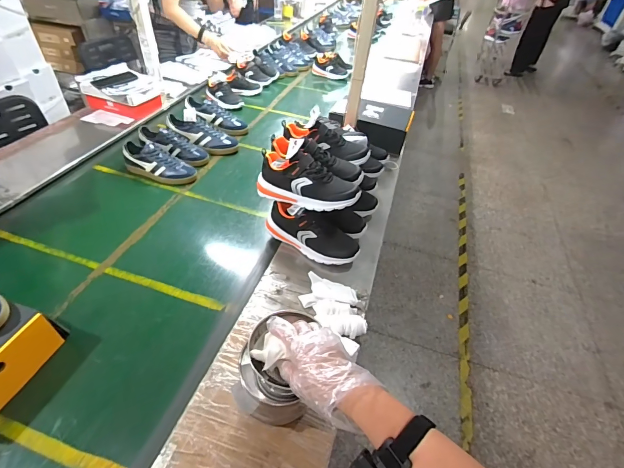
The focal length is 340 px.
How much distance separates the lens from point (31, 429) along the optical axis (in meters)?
0.596

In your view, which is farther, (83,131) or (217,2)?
(217,2)

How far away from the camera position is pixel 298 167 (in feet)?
2.743

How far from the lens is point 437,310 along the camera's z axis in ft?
5.819

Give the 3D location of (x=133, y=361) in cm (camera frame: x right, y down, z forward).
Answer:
(-37.2, 26.6, 70.4)

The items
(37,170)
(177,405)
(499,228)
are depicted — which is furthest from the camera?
(499,228)

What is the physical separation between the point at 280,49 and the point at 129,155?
152.1 cm

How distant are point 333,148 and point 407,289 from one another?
1.096 metres

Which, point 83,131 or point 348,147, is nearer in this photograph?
point 348,147

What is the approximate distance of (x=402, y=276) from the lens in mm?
1900

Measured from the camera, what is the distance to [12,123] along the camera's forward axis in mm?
1402

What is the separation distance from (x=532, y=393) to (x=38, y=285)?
1951 mm

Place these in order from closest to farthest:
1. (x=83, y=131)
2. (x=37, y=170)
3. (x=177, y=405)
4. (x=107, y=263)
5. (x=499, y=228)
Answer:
(x=177, y=405)
(x=107, y=263)
(x=37, y=170)
(x=83, y=131)
(x=499, y=228)

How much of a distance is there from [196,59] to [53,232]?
1455 mm

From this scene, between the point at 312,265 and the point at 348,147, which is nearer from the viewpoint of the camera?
the point at 312,265

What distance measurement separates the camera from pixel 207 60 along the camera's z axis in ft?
6.747

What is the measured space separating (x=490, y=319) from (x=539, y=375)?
12.59 inches

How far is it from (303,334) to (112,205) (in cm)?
98.9

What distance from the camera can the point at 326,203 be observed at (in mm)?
843

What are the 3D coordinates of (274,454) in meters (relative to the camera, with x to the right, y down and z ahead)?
(-0.063, 0.375, 0.575)

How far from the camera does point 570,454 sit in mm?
1325

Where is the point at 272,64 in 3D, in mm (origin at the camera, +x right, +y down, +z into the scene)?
(-238, -1033, 2060)

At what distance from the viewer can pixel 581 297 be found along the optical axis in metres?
2.038
